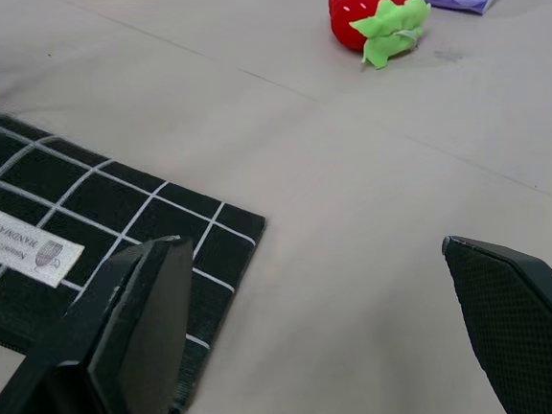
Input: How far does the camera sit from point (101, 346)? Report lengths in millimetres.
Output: 56 mm, roughly.
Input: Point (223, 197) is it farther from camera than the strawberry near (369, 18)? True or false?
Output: false
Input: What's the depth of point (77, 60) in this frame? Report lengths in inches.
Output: That's 14.8 in.
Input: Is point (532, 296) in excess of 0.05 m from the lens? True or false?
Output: true
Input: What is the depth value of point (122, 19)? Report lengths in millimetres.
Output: The depth is 440 mm.
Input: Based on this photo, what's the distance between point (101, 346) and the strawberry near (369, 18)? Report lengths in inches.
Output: That's roughly 14.6 in.
